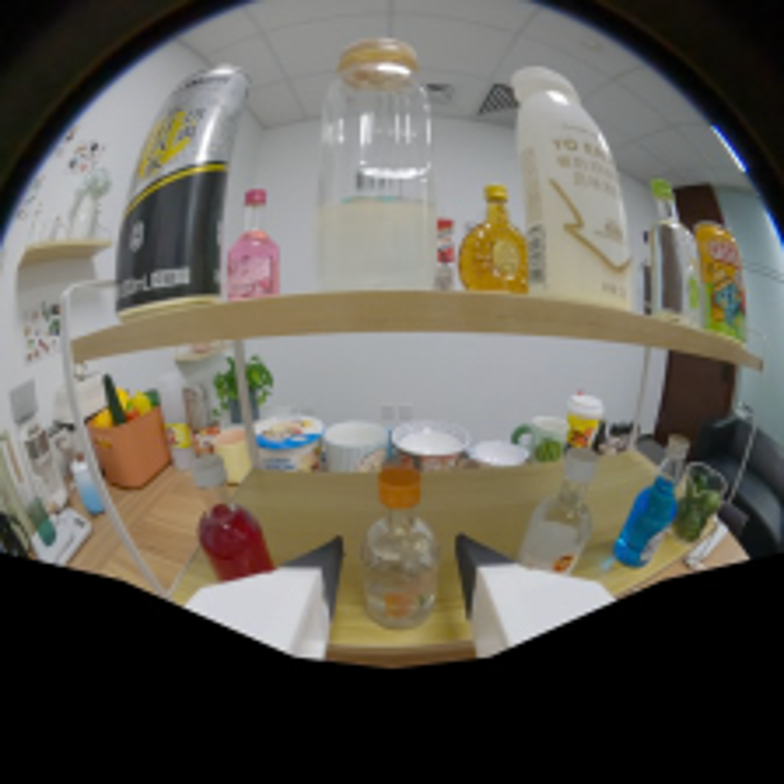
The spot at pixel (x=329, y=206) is 20 cm above the shelf.
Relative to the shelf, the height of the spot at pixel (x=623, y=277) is 18 cm.
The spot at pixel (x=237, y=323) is 16 cm above the shelf.
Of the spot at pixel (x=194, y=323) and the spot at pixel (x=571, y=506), the spot at pixel (x=194, y=323) is higher.
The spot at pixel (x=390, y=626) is 0 cm above the shelf.
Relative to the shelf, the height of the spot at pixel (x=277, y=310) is 16 cm.
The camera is 16 cm above the shelf.
